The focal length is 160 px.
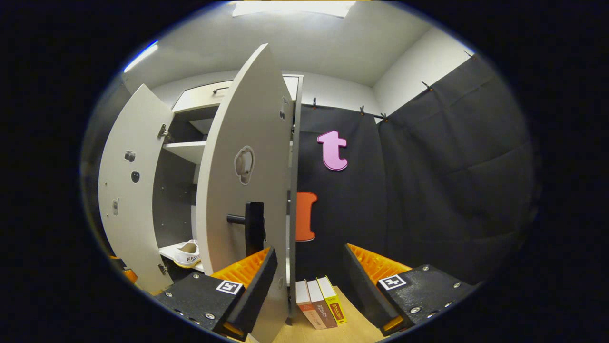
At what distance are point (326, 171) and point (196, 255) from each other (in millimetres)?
765

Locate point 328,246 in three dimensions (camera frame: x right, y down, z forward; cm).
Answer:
(12.3, 42.5, 72.0)

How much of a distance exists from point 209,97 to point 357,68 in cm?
187.7

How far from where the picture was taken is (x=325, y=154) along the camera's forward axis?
0.860 m

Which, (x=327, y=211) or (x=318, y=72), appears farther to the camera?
(x=318, y=72)

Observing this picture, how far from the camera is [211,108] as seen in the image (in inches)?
16.89

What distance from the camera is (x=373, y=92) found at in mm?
1594

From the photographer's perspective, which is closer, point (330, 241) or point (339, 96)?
point (330, 241)

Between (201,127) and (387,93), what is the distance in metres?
1.851

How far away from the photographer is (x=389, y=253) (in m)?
0.664

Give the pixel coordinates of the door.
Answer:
[244, 133]

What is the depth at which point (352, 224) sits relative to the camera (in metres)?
0.752

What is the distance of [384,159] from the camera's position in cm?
88.8

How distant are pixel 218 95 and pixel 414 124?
3.225 feet

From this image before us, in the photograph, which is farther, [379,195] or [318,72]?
[318,72]

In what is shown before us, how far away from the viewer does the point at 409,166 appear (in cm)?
69.4

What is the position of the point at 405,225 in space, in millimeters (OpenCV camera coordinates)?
(533, 300, 638)

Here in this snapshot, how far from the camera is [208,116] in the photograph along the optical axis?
0.485m
